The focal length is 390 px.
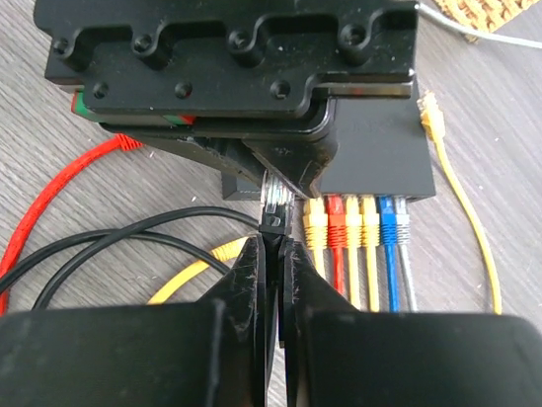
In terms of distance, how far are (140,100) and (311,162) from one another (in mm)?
42

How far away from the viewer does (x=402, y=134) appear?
0.915 feet

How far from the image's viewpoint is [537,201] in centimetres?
38.1

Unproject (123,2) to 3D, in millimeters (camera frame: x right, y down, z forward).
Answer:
(-29, -39, 76)

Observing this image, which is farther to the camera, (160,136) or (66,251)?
(66,251)

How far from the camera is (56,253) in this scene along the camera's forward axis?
193mm

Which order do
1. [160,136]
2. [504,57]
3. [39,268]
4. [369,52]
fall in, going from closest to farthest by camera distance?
[369,52]
[160,136]
[39,268]
[504,57]

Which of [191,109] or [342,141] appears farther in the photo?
[342,141]

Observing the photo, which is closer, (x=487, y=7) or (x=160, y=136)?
(x=160, y=136)

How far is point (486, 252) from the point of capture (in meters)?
0.324

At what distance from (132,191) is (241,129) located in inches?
5.89

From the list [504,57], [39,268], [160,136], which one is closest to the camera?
[160,136]

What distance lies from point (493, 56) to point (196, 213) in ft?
1.209

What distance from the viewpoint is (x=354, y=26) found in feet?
0.205

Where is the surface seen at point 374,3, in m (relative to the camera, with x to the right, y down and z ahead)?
(0.017, -0.032, 0.062)

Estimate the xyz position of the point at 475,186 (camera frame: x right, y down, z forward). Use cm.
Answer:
(18.6, -1.6, 34.3)

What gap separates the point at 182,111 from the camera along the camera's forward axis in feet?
0.248

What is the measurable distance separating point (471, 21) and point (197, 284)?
361mm

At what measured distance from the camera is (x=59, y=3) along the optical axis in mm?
81

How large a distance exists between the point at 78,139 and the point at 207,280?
0.337ft

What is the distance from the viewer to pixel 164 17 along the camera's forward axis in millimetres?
73

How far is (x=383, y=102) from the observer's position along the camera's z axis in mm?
278
